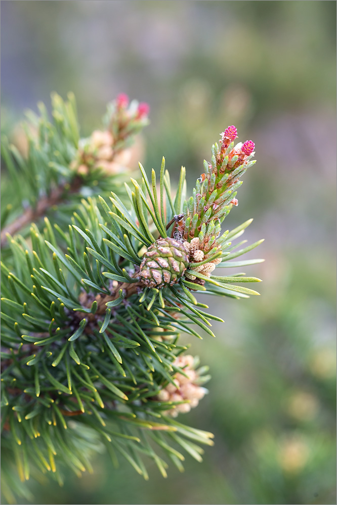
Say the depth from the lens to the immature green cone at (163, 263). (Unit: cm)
23.2

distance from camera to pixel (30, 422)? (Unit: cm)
28.2

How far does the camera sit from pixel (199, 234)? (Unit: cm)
23.5

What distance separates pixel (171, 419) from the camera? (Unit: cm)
29.2

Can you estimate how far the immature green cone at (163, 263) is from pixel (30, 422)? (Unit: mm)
118

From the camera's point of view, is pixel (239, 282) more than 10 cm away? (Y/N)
Y

